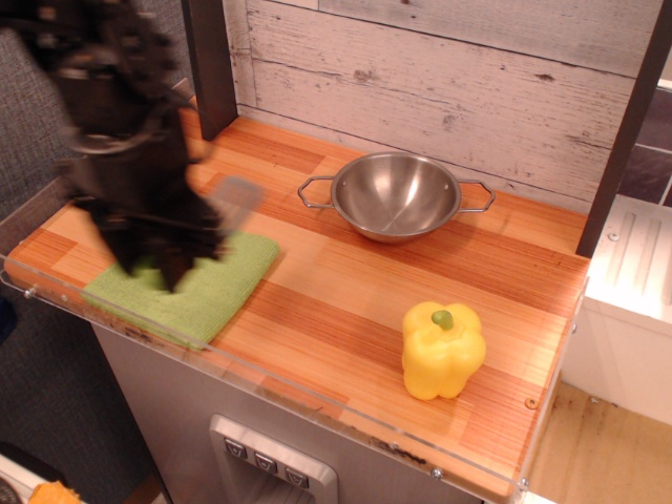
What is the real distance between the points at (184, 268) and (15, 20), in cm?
18.8
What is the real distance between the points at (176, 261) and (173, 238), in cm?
1.6
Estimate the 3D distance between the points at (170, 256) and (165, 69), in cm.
9.7
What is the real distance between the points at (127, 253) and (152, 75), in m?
0.120
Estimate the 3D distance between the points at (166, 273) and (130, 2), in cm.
14.9
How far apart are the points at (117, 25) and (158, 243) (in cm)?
11.8
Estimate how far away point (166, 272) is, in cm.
35.3
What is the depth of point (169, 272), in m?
0.351
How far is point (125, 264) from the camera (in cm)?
36.8
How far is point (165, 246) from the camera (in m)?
0.332
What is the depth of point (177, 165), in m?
0.337
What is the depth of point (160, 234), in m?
0.331
